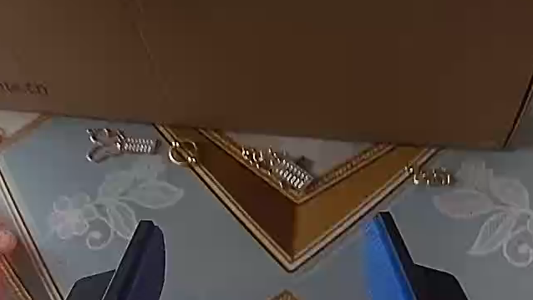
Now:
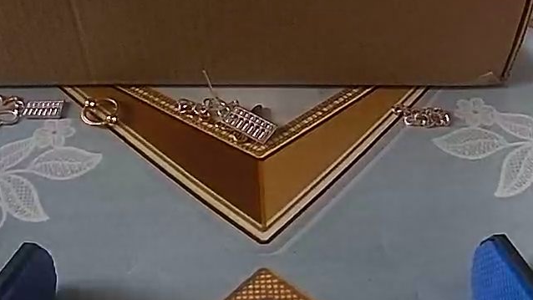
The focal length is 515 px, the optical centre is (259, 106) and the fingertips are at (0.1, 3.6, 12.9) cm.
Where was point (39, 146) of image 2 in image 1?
[137, 178]
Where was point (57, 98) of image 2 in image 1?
[151, 136]
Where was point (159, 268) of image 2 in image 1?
[216, 283]
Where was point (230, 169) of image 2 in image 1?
[274, 210]
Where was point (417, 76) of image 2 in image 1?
[432, 139]
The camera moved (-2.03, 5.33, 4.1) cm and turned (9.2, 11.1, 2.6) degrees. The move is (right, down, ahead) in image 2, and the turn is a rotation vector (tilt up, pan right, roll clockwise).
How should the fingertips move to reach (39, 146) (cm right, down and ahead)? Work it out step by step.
Same point in image 1: (137, 178)
Lens distortion: large, but it has little effect on this depth
Corrected for the turn = (137, 178) rotated by (-9.2, -11.1, -2.6) degrees = (24, 282)
Parallax in y = 282 - 146 = 136 px
Pixels from centre = 282 - 106 = 176 px
Depth = (focal length * move down - pixels from centre * move ahead) / parallax = (515 * 5.33 - 176 * 4.1) / 136 = (2744.95 - 721.6) / 136 = 2023.35 / 136 = 14.9 cm
Right of the camera: about -6.8 cm
Down from the camera: about 1.2 cm
From the fingertips = (right, down, depth) - fingertips = (-6.8, 1.2, 14.9) - (0.1, 3.6, 12.9) = (-6.9, -2.4, 2.0) cm
If I closed now, would that point be between the fingertips? no
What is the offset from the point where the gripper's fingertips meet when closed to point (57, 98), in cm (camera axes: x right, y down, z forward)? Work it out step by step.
Same point in image 1: (151, 136)
Lens distortion: large, but it has little effect on this depth
Corrected for the turn = (151, 136) rotated by (-9.2, -11.1, -2.6) degrees = (40, 233)
Parallax in y = 233 - 98 = 135 px
Pixels from centre = 233 - 106 = 127 px
Depth = (focal length * move down - pixels from centre * move ahead) / parallax = (515 * 5.33 - 127 * 4.1) / 135 = (2744.95 - 520.7) / 135 = 2224.25 / 135 = 16.5 cm
Right of the camera: about -6.8 cm
Down from the camera: about -0.3 cm
From the fingertips = (right, down, depth) - fingertips = (-6.8, -0.3, 16.5) - (0.1, 3.6, 12.9) = (-6.9, -3.9, 3.6) cm
If I closed now, would that point be between the fingertips? no
